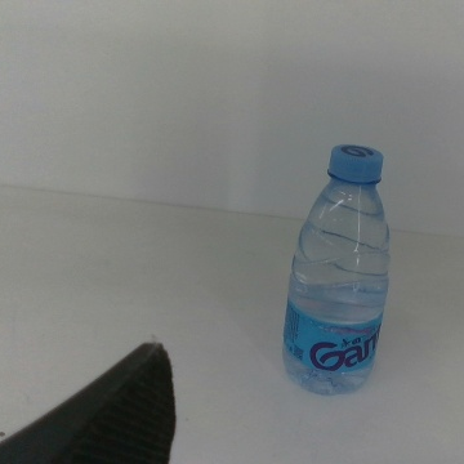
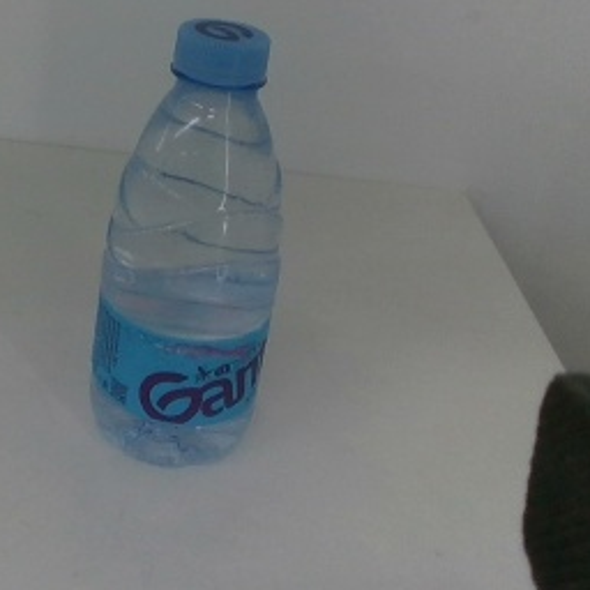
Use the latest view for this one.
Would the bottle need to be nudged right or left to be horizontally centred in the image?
Right.

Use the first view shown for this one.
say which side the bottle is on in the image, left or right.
Right.

